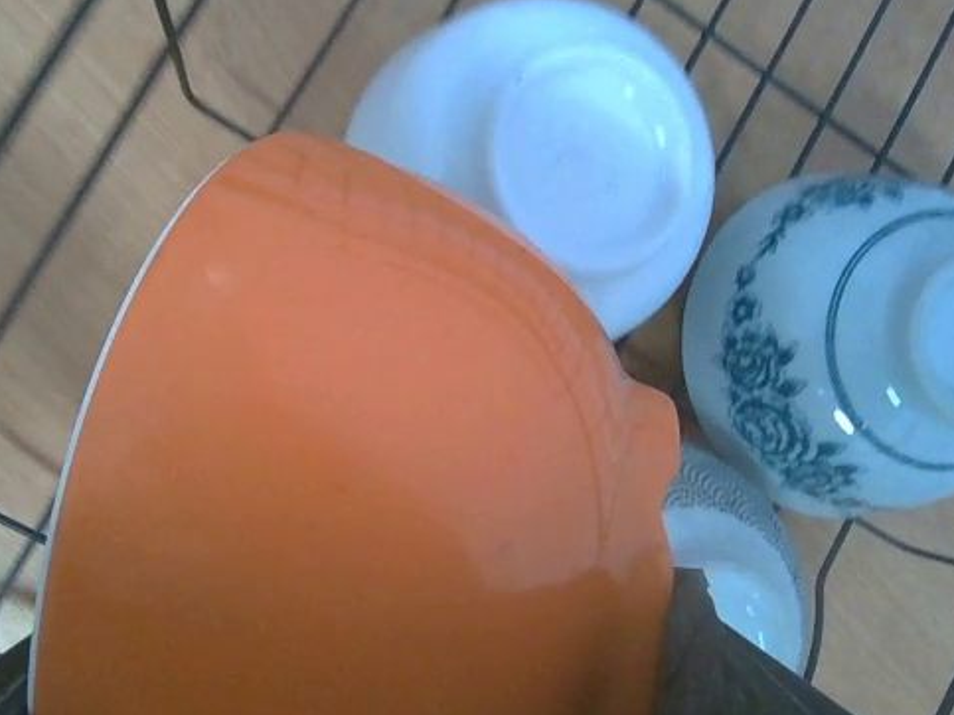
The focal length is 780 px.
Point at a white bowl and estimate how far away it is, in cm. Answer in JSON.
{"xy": [540, 105], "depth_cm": 19.7}
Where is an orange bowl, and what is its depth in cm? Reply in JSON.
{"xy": [352, 603], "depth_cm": 7.4}
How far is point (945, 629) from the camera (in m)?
0.303
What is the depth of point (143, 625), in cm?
6.9
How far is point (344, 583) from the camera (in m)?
0.074
